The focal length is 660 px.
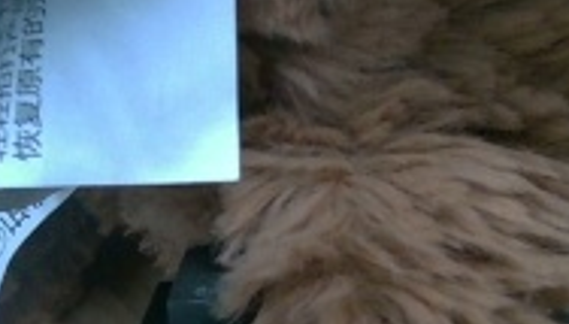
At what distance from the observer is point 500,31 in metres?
0.079

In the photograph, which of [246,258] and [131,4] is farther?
[131,4]

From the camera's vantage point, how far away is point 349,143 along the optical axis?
0.261 ft

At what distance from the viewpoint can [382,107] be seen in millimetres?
80

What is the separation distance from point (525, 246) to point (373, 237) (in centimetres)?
1.7

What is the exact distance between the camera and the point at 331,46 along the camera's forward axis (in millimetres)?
81

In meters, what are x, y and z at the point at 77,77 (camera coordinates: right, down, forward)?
(-0.029, -0.012, 0.096)

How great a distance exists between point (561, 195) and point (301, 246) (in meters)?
0.032

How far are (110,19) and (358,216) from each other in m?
0.047

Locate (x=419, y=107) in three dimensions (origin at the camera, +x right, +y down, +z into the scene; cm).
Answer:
(1.6, -0.6, 8.0)

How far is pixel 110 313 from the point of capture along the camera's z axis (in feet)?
0.524

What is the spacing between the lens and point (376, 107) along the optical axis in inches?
3.15

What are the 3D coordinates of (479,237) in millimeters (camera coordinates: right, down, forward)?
(22, 8, 72)

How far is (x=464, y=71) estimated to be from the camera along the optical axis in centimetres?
8.0

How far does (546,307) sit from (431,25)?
0.116 feet

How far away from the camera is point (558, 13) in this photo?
0.077 m

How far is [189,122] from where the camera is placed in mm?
78
